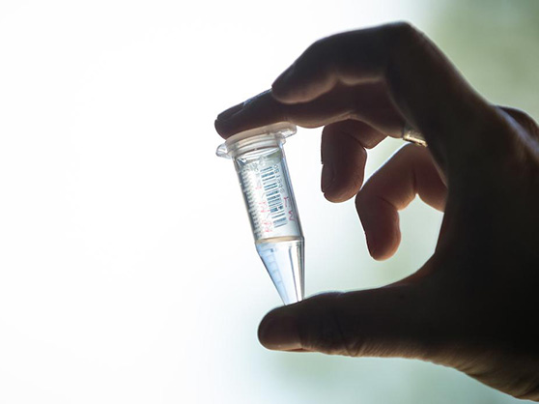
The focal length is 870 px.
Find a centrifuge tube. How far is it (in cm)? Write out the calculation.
Position in the image: (270, 203)
Edges: (253, 129), (294, 302)
Size in the image = √((294 − 253)² + (302 − 129)²) = 178 px
Physical size ≈ 5.7 cm
Depth = focal length × physical size / size in the image = 870 × 5.7 / 178 = 27.9 cm
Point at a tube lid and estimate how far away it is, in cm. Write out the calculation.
Position in the image: (256, 131)
Edges: (216, 148), (294, 125)
Size in the image = √((294 − 216)² + (148 − 125)²) = 81 px
Physical size ≈ 2.6 cm
Depth = focal length × physical size / size in the image = 870 × 2.6 / 81 = 27.9 cm
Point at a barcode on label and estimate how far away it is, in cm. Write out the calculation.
Position in the image: (273, 194)
Edges: (269, 167), (279, 226)
Size in the image = √((279 − 269)² + (226 − 167)²) = 60 px
Physical size ≈ 1.9 cm
Depth = focal length × physical size / size in the image = 870 × 1.9 / 60 = 27.6 cm
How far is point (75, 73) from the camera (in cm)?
36.3
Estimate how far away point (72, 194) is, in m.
0.36
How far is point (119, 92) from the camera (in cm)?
37.5
